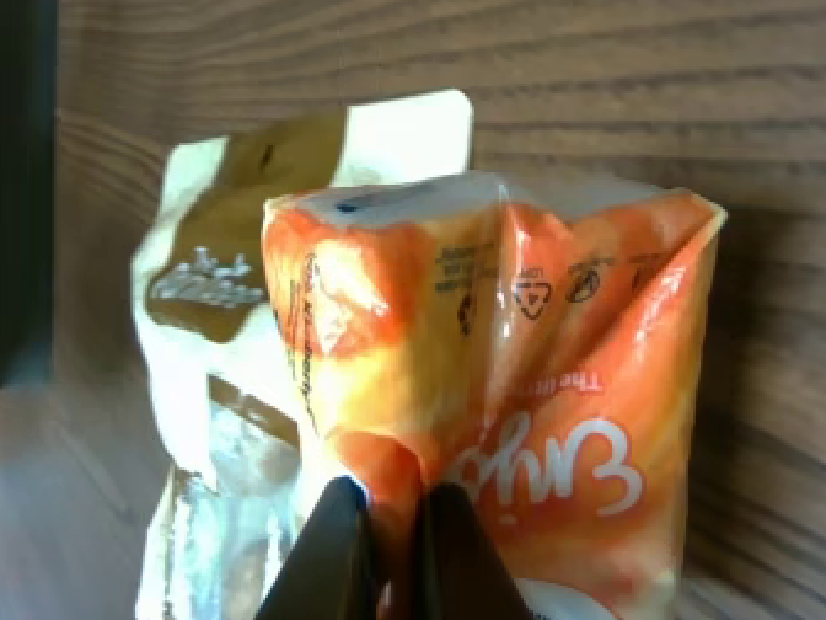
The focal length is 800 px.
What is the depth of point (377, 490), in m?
0.082
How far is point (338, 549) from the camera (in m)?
0.073
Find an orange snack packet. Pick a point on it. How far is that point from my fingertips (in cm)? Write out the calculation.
Where the fingertips would meet: at (407, 523), depth ≈ 9.5 cm
Orange snack packet: at (490, 298), depth ≈ 9.0 cm
Forward = object depth - fingertip depth = 9.0 - 9.5 = -0.5 cm
Right of the fingertips ≈ 0.9 cm
Down from the fingertips ≈ -2.7 cm
Total distance = √(forward² + right² + down²) = √((-0.5)² + 0.9² + (-2.7)²) = 2.9 cm
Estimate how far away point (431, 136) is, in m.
0.172
